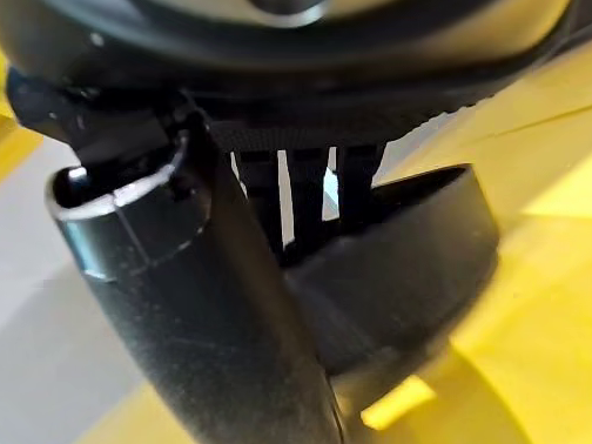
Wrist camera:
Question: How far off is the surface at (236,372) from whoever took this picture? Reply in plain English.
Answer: About 0.065 m from the camera.

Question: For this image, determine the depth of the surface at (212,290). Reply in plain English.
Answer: Its depth is about 0.059 m.

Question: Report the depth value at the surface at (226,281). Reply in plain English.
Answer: 0.061 m.

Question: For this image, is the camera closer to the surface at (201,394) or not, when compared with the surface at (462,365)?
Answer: yes

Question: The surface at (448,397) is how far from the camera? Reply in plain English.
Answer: It's roughly 0.102 m from the lens.

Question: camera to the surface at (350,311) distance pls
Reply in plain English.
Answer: About 0.095 m.

